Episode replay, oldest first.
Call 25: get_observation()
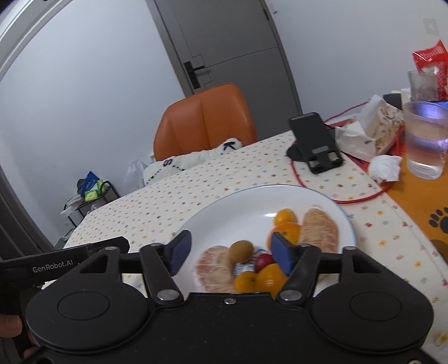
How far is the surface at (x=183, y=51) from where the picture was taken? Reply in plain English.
Its depth is about 1.349 metres.
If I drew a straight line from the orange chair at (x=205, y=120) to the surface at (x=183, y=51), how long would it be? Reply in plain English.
Close to 0.976 metres.
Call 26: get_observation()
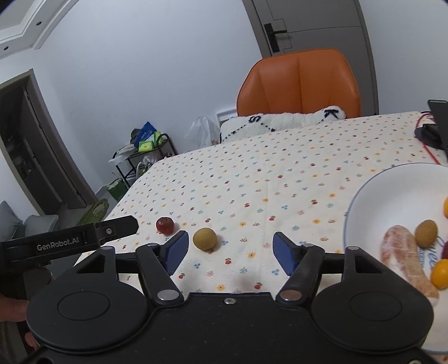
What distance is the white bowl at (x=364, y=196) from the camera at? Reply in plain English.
Roughly 0.172 metres from the viewpoint.
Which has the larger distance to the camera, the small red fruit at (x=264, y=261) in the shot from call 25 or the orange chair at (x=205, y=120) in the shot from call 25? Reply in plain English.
The orange chair.
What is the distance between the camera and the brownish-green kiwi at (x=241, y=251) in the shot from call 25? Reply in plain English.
The depth is 0.217 metres.
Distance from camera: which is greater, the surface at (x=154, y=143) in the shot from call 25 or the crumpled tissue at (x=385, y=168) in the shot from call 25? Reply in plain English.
The surface at (x=154, y=143) in the shot from call 25, it's more distant.
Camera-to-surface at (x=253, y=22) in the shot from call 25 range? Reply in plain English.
About 1.281 metres.
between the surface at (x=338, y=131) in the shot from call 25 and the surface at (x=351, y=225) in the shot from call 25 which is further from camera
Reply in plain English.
The surface at (x=338, y=131) in the shot from call 25 is more distant.
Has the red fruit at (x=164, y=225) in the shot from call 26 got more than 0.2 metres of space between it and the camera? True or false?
true
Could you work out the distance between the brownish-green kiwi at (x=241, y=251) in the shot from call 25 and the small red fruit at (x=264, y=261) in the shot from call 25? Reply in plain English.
I get 0.034 metres.
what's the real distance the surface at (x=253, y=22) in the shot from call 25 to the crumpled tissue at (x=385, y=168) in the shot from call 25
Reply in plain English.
Approximately 1.654 metres.
